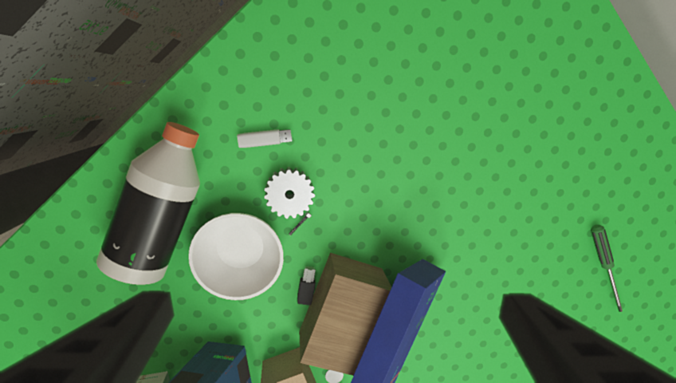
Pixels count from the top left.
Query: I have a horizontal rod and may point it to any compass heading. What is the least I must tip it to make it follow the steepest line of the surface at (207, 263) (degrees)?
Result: 52
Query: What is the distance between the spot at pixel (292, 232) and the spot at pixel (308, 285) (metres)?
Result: 0.063
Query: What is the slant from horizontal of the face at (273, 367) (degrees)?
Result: 90
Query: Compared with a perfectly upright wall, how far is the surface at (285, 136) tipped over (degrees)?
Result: 90
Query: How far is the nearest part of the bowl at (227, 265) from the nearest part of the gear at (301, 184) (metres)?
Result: 0.013
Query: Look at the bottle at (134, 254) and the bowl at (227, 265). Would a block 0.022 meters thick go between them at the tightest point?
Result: No
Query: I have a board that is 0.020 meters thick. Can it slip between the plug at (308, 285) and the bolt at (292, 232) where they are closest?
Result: Yes
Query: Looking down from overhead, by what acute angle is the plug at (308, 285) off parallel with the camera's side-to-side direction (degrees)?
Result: 80
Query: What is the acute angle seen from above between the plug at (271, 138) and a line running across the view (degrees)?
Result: 5
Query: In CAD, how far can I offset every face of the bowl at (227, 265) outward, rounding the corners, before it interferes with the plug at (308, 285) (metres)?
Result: 0.033
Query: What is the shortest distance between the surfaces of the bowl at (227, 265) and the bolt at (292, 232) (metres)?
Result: 0.018
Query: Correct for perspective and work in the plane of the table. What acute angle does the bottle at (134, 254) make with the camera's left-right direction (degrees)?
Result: 65
